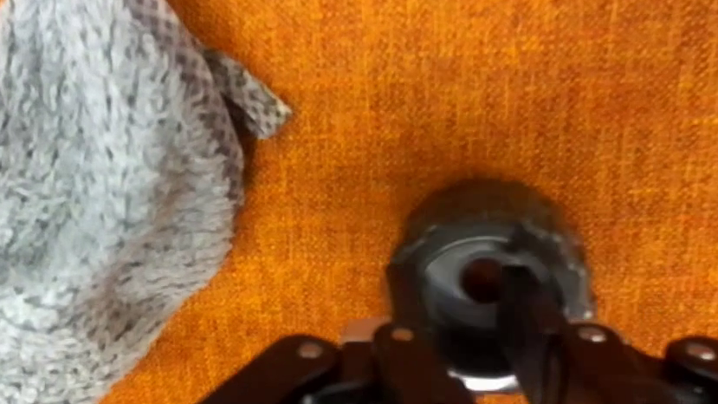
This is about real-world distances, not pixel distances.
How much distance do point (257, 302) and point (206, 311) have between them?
0.070 feet

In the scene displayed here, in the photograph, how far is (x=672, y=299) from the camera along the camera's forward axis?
20.6 centimetres

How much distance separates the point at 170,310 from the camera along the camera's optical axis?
21.4 cm

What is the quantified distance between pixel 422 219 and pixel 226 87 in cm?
7.3

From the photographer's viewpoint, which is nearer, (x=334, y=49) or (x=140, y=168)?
(x=140, y=168)

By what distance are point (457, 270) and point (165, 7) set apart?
10.7 cm

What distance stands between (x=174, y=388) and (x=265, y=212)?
0.088m

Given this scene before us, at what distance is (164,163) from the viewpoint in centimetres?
16.6

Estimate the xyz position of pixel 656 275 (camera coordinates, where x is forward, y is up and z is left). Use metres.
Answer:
(0.205, -0.024, -0.095)

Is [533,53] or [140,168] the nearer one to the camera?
[140,168]

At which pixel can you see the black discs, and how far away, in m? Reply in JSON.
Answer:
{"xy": [456, 254], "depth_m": 0.175}

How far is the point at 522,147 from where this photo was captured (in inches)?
7.84

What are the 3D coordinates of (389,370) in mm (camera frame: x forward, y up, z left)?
(111, -30, -5)

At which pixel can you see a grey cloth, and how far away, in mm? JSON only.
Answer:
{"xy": [53, 211], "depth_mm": 171}

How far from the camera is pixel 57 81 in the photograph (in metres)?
0.168

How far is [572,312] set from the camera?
0.547ft

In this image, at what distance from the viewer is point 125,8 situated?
0.166 metres

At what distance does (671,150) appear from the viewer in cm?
19.3

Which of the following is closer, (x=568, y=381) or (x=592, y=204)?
(x=568, y=381)

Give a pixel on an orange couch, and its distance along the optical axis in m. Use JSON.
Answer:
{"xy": [712, 117], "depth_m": 0.188}
